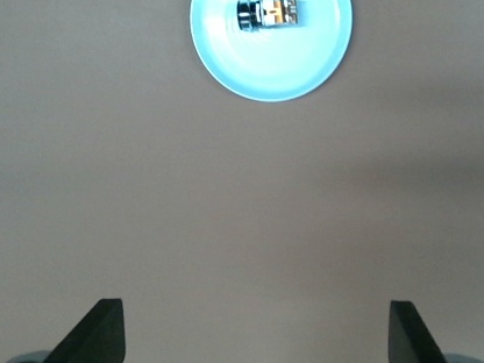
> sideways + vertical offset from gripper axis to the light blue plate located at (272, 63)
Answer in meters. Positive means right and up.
[-0.005, 0.138]
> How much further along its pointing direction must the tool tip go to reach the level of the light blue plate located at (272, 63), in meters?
0.389
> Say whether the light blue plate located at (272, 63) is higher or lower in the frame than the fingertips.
higher
